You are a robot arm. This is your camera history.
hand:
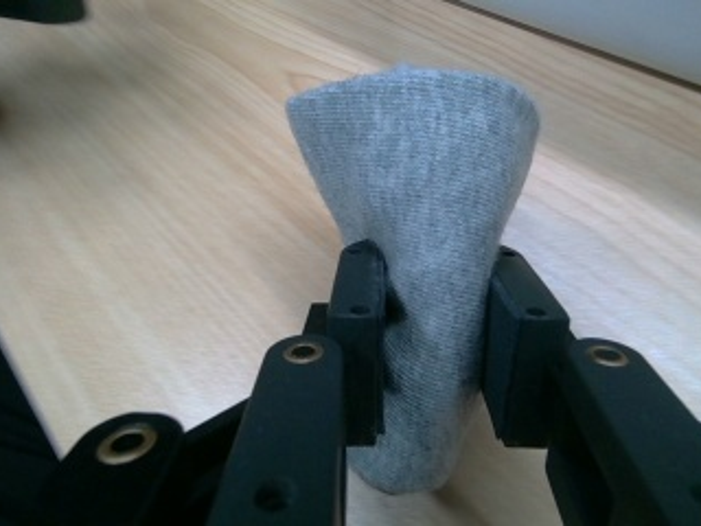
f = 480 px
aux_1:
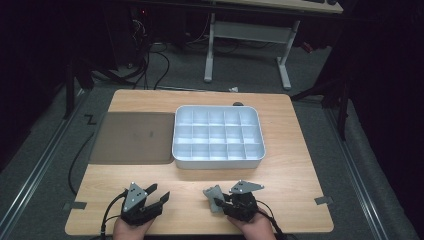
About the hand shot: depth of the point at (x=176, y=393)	14.0 centimeters
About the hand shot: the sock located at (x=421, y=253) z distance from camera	8.0 centimeters
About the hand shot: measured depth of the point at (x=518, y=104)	7.3 centimeters
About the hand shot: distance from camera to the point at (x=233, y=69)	20.8 centimeters
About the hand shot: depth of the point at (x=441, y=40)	18.2 centimeters
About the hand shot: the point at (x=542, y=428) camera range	7.5 centimeters
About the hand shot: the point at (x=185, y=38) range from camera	22.9 centimeters
